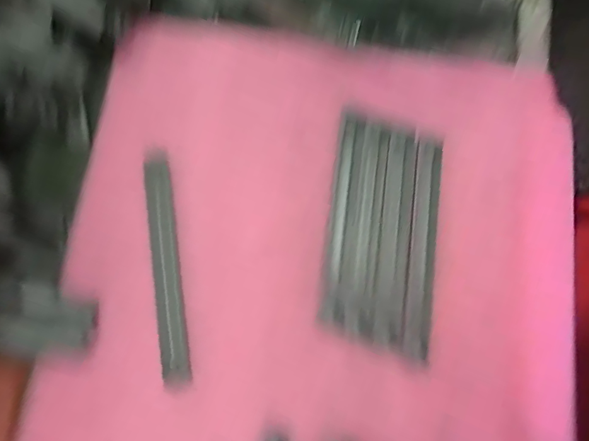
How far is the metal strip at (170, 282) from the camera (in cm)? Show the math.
Opposite edges: (154, 152), (178, 385)
Real span: about 14.7 cm
Span in pixels = sqrt((178 - 154)^2 + (385 - 152)^2) = 234 px
Focal length: about 470 px
Distance from the camera = focal length * real span / span in pixels = 470 * 14.7 / 234 = 29.5 cm
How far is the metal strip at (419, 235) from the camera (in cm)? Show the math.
Opposite edges: (428, 140), (413, 358)
Real span: about 14.1 cm
Span in pixels = sqrt((428 - 413)^2 + (358 - 140)^2) = 219 px
Distance from the camera = focal length * real span / span in pixels = 470 * 14.1 / 219 = 30.3 cm
